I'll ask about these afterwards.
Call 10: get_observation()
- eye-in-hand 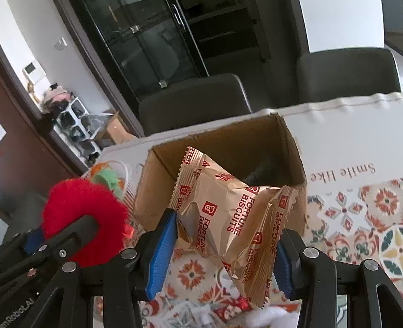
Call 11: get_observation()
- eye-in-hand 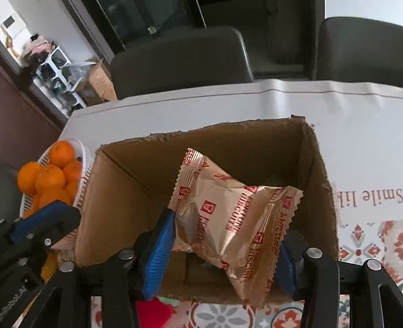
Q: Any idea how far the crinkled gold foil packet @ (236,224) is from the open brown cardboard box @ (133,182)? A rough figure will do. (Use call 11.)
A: Approx. 23 cm.
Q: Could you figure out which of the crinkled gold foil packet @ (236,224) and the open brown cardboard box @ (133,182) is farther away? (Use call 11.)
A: The open brown cardboard box.
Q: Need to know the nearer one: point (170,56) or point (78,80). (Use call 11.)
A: Point (170,56).
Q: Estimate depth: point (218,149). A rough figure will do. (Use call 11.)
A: Approx. 22 cm.
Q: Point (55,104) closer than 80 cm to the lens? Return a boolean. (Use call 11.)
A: False
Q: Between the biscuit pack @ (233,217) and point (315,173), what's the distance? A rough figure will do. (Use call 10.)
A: Approx. 36 cm.
